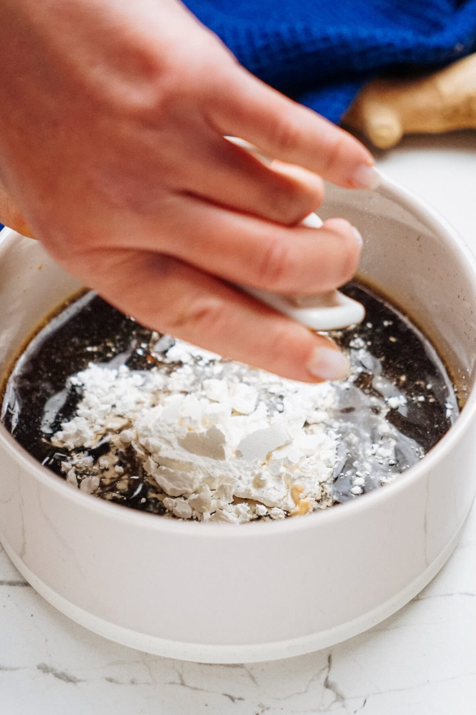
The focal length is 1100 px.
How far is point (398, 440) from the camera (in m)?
0.401
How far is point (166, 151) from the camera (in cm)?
27.6
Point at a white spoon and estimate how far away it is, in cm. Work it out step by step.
Position in the image: (308, 305)
Opposite edges: (229, 136), (329, 330)
Apparent size = √((329 - 229)² + (330 - 136)²) = 218 px
Actual size ≈ 6.1 cm
Distance from the camera = focal length · actual size / apparent size = 1100 · 6.1 / 218 = 30.8 cm
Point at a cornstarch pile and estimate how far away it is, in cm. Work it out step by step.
Position in the image: (208, 435)
Opposite edges: (77, 412), (336, 457)
Apparent size = √((336 - 77)² + (457 - 412)²) = 263 px
Actual size ≈ 9.6 cm
Distance from the camera = focal length · actual size / apparent size = 1100 · 9.6 / 263 = 40.2 cm
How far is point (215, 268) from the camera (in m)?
0.289
